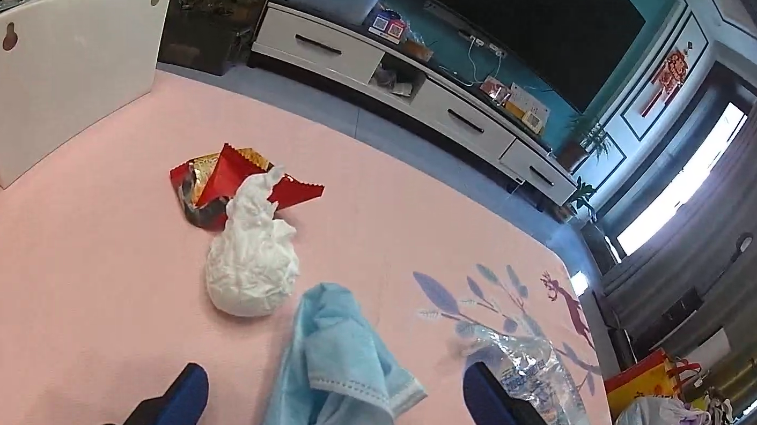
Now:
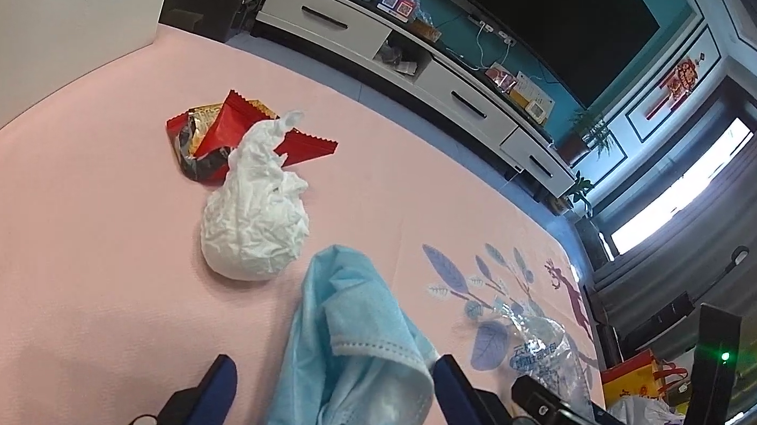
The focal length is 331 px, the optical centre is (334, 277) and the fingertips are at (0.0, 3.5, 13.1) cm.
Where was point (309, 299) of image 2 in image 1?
[298, 333]
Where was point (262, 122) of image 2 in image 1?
[253, 176]
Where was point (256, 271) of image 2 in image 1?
[255, 308]
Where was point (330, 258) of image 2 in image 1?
[316, 296]
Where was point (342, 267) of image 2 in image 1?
[324, 306]
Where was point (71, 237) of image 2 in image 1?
[90, 282]
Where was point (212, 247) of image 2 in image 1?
[216, 289]
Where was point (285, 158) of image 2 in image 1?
[277, 205]
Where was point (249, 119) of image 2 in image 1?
[242, 170]
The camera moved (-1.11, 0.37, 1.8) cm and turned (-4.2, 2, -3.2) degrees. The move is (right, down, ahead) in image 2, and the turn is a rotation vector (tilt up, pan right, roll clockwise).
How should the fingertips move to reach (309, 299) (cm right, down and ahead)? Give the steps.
In image 1: (298, 333)
Lens distortion: small
Without the rotation = (298, 333) rotated by (4.2, -2, 3.2) degrees = (284, 306)
Parallax in x = 284 − 309 = -25 px
Pixels from centre = 284 − 334 = -50 px
Depth = (focal length × move right − pixels from centre × move ahead) / parallax = (331 × (-1.11) − (-50) × 1.8) / (-25) = (-367.41 − (-90)) / (-25) = -277.41 / (-25) = 11.1 cm
Right of the camera = (x − centre x) × depth / focal length = (309 − 334) × 11.1 / 331 = -0.8 cm
Down from the camera = (y − centre y) × depth / focal length = (299 − 277) × 11.1 / 331 = 0.7 cm
Offset = (right, down, depth) − fingertips = (-0.8, 0.7, 11.1) − (0.0, 3.5, 13.1) = (-0.8, -2.8, -2.0) cm
If I closed now, would that point be between the fingertips? no
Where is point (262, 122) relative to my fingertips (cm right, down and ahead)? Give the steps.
In image 1: (253, 176)
Lens distortion: too large to triangulate
Depth by eye ≈ 11.6 cm
Right of the camera ≈ -2.8 cm
Down from the camera ≈ -6.0 cm
Offset = (right, down, depth) − fingertips = (-2.8, -6.0, 11.6) − (0.0, 3.5, 13.1) = (-2.8, -9.5, -1.5) cm
If I closed now, would that point be between the fingertips? no
